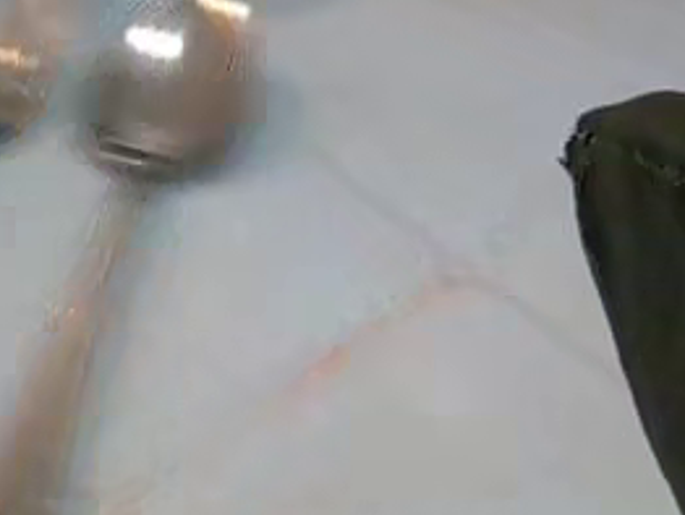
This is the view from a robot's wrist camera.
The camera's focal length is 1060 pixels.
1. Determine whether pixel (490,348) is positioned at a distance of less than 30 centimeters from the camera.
yes
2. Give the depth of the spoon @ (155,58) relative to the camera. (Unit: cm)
I'd estimate 24.5 centimeters.
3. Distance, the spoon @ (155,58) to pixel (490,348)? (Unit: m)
Best guess: 0.104 meters.
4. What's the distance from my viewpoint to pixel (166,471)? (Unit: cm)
About 16.3 centimeters from the camera.
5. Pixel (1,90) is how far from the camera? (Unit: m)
Around 0.242 meters.
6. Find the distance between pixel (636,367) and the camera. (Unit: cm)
Depth: 9.6 centimeters.
